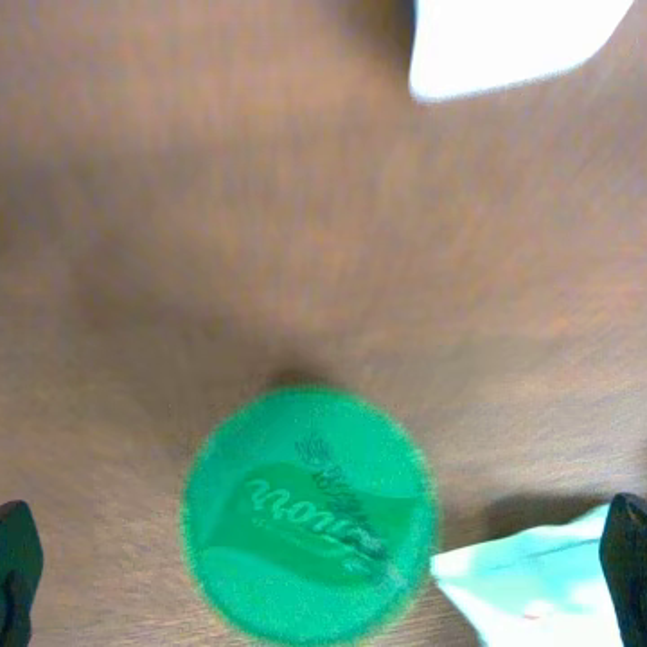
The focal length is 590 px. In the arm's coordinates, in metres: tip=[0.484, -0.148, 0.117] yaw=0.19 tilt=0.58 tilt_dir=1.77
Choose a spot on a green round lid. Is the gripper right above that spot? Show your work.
Green round lid: at (310, 496)
Where the gripper would land: (321, 493)
Gap right in the picture ≈ -0.002 m
Gap up in the picture ≈ -0.001 m
Picture right, in the arm's axes = (cos(yaw), sin(yaw)) = (cos(0.19), sin(0.19)) = (0.982, 0.189)
Picture up, in the arm's axes = (-sin(yaw), cos(yaw)) = (-0.189, 0.982)
Move = gap right · picture right + gap up · picture up = -0.002 · (0.982, 0.189) + (-0.001) · (-0.189, 0.982) = (-0.002, -0.001) m
Goal = tip + move = (0.484, -0.148) + (-0.002, -0.001) = (0.482, -0.149) m
Length of the move = √((-0.002)² + (-0.001)²) = 0.002 m
Lined up (within 0.02 m)? 0.002 < 0.02, so yes
